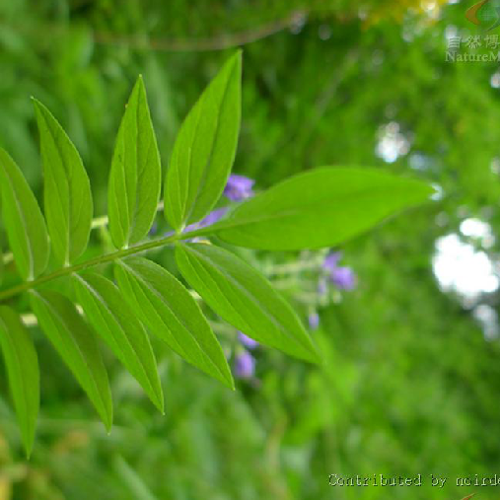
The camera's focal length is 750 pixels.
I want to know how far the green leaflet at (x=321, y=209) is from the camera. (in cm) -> 9.9 cm
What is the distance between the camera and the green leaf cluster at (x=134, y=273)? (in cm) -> 11.6 cm
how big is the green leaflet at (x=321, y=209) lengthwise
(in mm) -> 29 mm
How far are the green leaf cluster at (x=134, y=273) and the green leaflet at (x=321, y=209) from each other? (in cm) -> 3.1 cm
